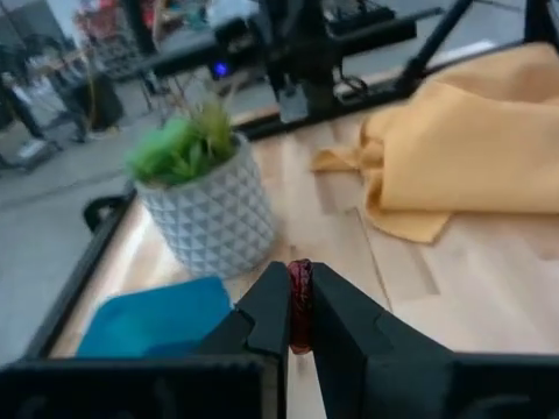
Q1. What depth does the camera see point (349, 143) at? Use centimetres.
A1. The camera is 57.2 centimetres from point (349, 143).

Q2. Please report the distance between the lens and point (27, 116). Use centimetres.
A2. The depth is 383.7 centimetres.

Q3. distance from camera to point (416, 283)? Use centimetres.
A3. Looks like 33.9 centimetres.

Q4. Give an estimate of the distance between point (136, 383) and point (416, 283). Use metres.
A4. 0.337 metres

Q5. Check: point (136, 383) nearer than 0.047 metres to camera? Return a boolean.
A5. true

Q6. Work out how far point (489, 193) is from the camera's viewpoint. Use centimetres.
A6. Roughly 37.8 centimetres.

